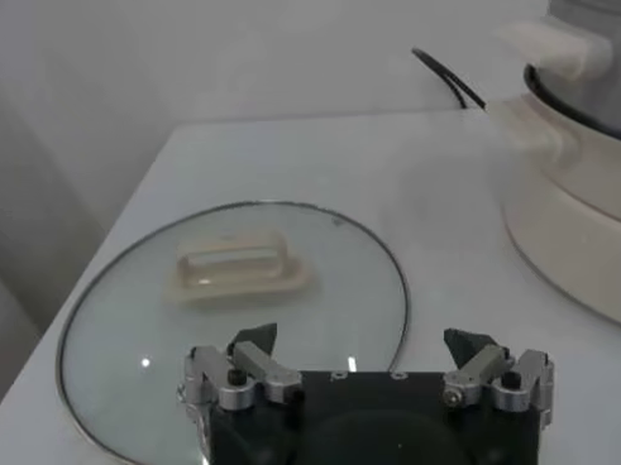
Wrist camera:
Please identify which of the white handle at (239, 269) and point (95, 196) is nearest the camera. The white handle at (239, 269) is nearer.
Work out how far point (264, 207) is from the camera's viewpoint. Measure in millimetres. Around 464 millimetres.
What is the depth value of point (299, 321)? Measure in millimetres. Approximately 339 millimetres.
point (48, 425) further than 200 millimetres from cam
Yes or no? Yes.
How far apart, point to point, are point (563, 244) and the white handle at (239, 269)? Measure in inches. Roughly 10.3 inches in a straight line.
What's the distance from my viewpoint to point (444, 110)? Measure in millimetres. 639 millimetres from the camera.
